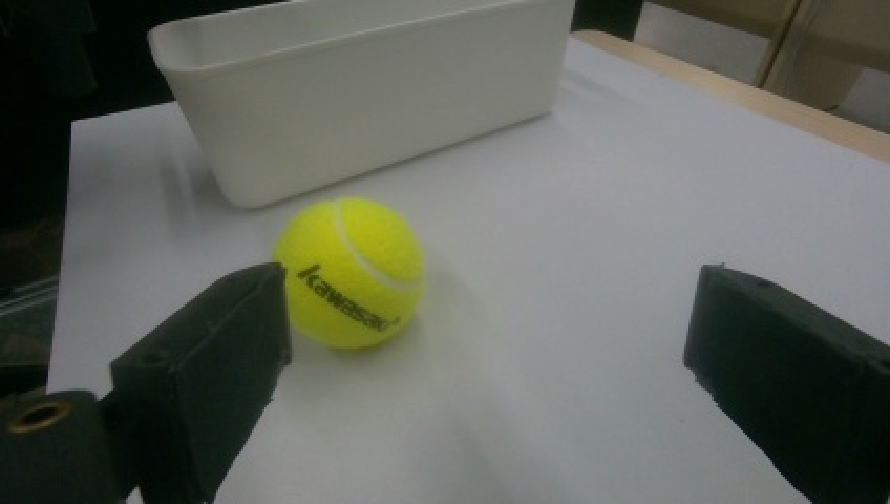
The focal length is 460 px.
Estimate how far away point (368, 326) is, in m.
0.18
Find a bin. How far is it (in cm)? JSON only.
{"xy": [368, 95], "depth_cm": 28.2}
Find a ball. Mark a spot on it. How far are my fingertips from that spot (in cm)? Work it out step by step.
Where the fingertips would meet: pixel (480, 278), depth ≈ 11.2 cm
Ball: pixel (349, 274), depth ≈ 17.4 cm
Ahead = object depth - fingertip depth = 17.4 - 11.2 = 6.2 cm
Right of the fingertips ≈ -4.5 cm
Down from the fingertips ≈ 0.2 cm
Distance = √(ahead² + right² + down²) = √(6.2² + (-4.5)² + 0.2²) = 7.7 cm
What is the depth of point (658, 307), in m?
0.23
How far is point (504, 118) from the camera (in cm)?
35.2
